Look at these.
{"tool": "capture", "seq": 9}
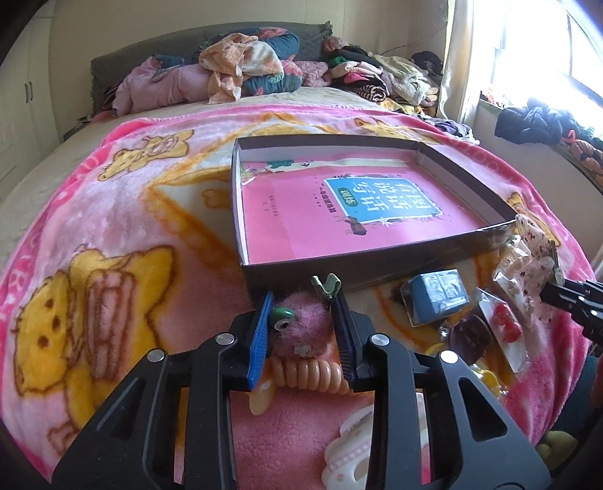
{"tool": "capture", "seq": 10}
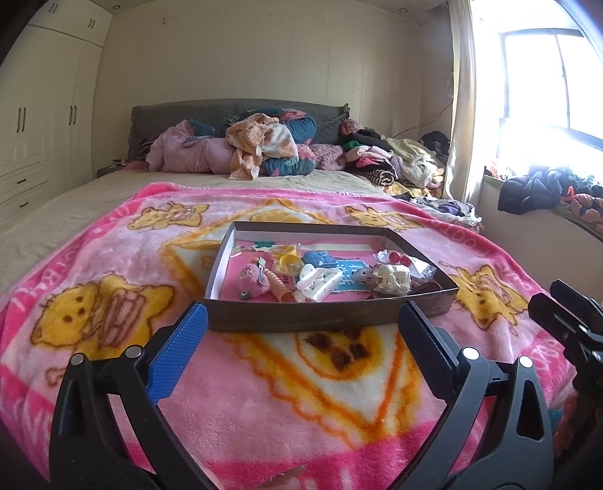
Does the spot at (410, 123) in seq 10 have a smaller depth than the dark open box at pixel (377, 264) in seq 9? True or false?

false

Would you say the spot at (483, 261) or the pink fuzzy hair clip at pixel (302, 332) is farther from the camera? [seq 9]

the spot at (483, 261)

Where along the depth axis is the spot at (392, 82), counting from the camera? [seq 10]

approx. 205.4 cm

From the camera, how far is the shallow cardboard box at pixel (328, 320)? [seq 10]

approx. 22.2 cm

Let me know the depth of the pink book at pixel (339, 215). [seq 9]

approx. 21.6 cm

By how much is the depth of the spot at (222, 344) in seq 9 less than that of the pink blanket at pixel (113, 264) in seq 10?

21.2 cm

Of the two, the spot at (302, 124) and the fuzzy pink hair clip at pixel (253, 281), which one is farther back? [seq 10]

the spot at (302, 124)

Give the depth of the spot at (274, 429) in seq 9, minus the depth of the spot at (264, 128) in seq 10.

-110.6 cm

